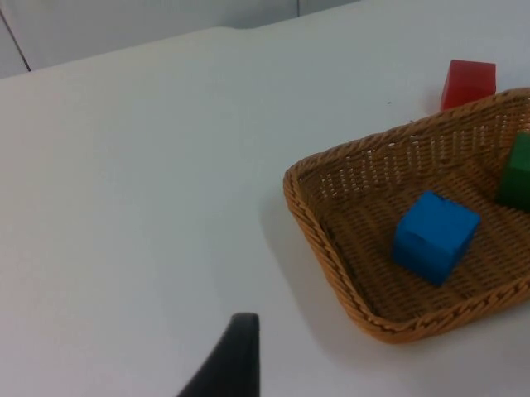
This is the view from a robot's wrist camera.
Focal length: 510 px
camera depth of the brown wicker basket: 0.499 metres
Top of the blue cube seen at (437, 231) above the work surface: 0.061 metres
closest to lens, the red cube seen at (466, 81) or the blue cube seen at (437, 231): the blue cube
